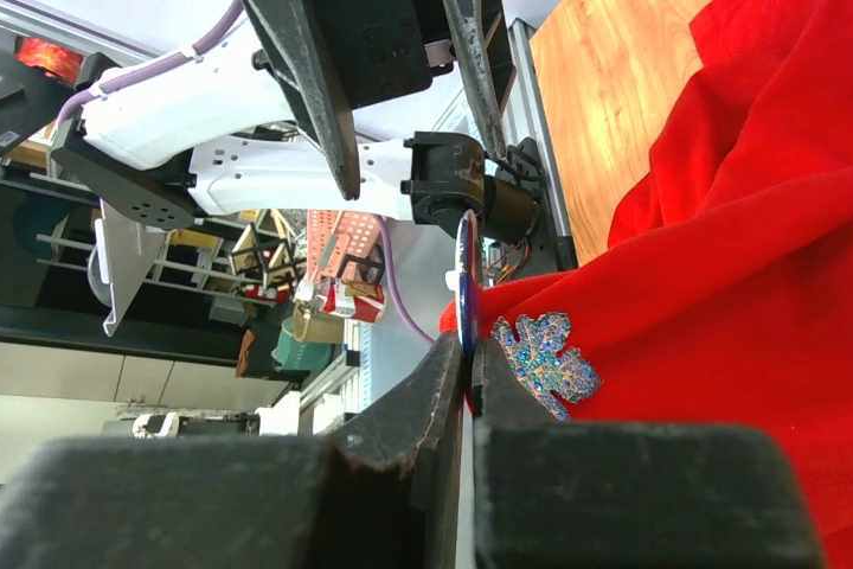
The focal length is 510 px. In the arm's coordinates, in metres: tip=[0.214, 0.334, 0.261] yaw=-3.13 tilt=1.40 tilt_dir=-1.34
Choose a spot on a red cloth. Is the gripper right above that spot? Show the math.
Red cloth: at (794, 273)
Where the gripper would land: (768, 407)
Gap right in the picture ≈ 0.021 m
Gap up in the picture ≈ 0.069 m
Picture right, in the arm's axes = (cos(yaw), sin(yaw)) = (cos(-3.13), sin(-3.13)) = (-1.000, -0.012)
Picture up, in the arm's axes = (-sin(yaw), cos(yaw)) = (0.012, -1.000)
Move = gap right × picture right + gap up × picture up = 0.021 × (-1.000, -0.012) + 0.069 × (0.012, -1.000) = (-0.020, -0.069) m
Target = tip + move = (0.214, 0.334) + (-0.020, -0.069) = (0.194, 0.265) m
Distance to move = √((-0.020)² + (-0.069)²) = 0.072 m
Lined up (within 0.02 m)? 0.072 ≥ 0.02, so no
